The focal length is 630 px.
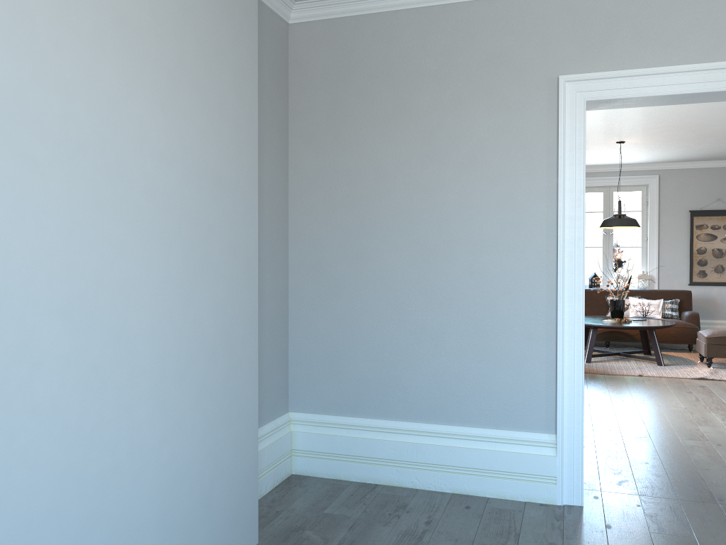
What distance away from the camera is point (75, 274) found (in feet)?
5.76

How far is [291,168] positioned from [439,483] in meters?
1.98

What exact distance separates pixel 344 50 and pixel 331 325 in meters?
1.59

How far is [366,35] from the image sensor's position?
11.7ft

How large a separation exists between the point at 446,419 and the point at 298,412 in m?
0.88

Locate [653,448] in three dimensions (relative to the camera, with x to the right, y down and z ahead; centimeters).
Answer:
(195, 120, 422)

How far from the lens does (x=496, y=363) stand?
11.0 feet

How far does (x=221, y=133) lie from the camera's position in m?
2.48

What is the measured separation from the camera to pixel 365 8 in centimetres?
354

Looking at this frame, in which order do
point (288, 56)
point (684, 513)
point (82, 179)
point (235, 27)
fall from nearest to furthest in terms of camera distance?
point (82, 179), point (235, 27), point (684, 513), point (288, 56)

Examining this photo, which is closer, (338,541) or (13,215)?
(13,215)

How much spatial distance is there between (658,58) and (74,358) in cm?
292

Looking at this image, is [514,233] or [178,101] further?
[514,233]

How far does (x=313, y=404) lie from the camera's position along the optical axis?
3.70 meters

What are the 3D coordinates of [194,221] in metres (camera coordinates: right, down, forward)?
(-0.62, -0.17, 2.31)

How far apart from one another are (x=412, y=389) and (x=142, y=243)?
193cm

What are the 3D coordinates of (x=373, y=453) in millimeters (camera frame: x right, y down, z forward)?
(62, 1039, 3539)

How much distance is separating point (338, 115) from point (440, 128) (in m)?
0.61

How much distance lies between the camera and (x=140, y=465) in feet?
6.65

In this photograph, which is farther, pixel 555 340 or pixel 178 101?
pixel 555 340

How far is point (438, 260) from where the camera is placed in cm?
345

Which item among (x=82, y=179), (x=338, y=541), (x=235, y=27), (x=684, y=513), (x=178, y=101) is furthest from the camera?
(x=684, y=513)

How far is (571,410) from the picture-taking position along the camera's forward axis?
3.23 metres
